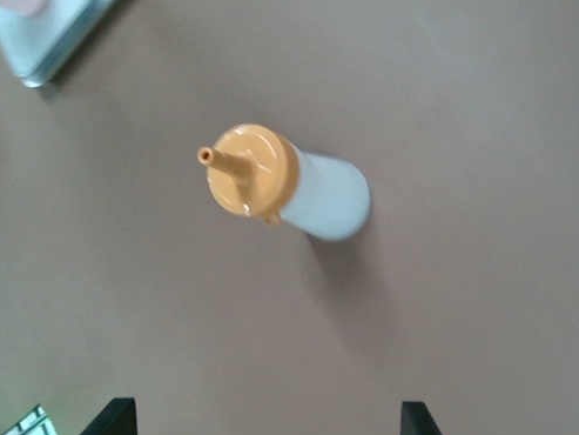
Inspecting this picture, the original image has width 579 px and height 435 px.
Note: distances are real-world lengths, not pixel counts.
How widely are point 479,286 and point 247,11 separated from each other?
347mm

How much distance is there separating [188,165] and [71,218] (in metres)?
0.181

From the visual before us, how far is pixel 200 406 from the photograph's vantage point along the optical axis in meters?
0.447

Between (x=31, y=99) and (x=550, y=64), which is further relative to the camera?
(x=31, y=99)

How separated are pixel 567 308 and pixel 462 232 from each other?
0.306 ft

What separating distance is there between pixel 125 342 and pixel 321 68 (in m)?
0.354

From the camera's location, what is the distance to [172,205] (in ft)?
1.601

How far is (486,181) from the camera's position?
355 mm

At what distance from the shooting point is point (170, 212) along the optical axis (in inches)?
19.20

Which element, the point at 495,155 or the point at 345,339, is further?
the point at 345,339

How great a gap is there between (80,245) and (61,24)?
0.836 feet

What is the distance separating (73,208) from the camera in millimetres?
553

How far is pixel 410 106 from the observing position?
1.273ft

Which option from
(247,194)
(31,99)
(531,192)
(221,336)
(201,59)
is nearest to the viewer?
(247,194)

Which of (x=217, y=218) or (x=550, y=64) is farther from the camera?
(x=217, y=218)

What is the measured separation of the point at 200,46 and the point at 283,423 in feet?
1.280

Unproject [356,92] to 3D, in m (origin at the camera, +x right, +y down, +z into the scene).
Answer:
(0.060, -0.111, 0.411)

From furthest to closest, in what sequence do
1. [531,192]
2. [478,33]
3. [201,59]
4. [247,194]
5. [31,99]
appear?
[31,99]
[201,59]
[478,33]
[531,192]
[247,194]

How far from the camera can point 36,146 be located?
0.594 meters

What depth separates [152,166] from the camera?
1.659 feet

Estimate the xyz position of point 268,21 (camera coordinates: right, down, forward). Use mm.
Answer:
(-21, -192, 460)

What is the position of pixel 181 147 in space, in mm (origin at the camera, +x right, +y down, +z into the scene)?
(-114, -73, 490)

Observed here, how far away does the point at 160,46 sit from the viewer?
518 millimetres
